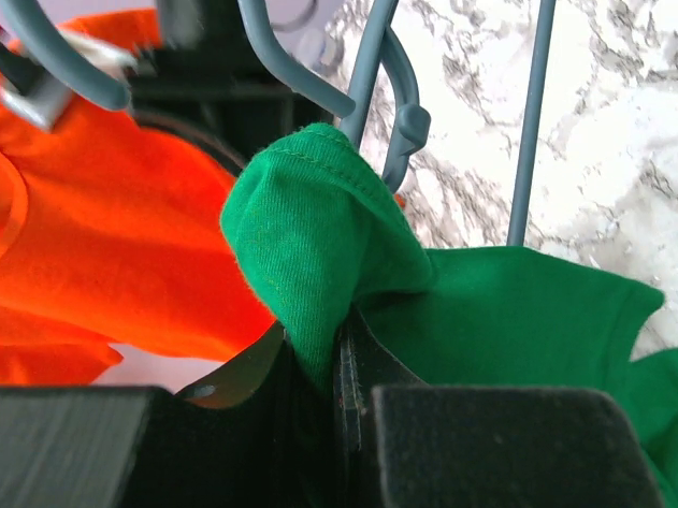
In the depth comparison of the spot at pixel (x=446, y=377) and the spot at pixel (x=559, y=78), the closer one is the spot at pixel (x=446, y=377).
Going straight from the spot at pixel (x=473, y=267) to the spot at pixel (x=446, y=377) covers 4.2 cm.
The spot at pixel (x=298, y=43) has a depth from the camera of 81.1 cm.
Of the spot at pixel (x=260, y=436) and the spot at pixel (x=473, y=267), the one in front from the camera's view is the spot at pixel (x=260, y=436).
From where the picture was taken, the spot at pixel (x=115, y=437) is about 3.1 cm away.
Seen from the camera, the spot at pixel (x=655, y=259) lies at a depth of 30.3 cm.
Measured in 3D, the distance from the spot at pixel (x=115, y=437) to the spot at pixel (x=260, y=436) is 3.4 cm.
